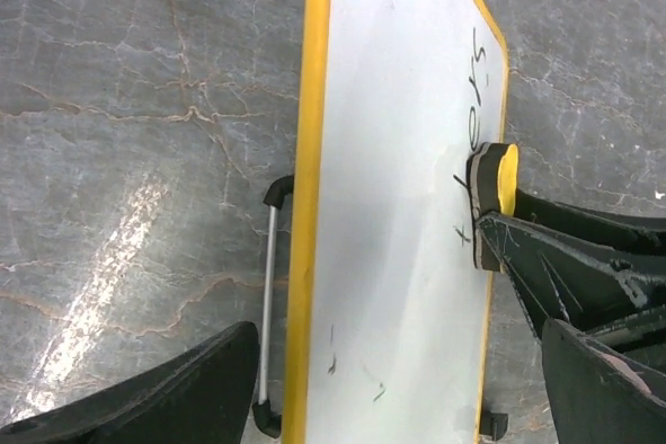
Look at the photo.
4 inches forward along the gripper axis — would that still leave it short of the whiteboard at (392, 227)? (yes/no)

No.

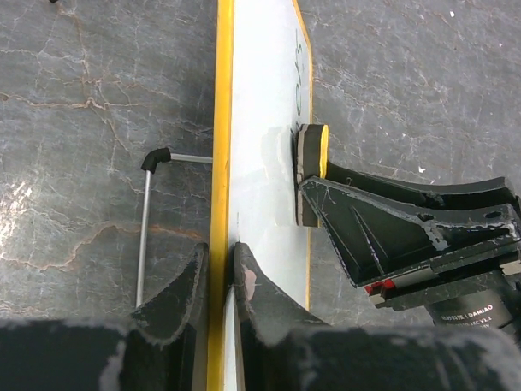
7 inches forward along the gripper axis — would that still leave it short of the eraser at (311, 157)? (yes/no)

No.

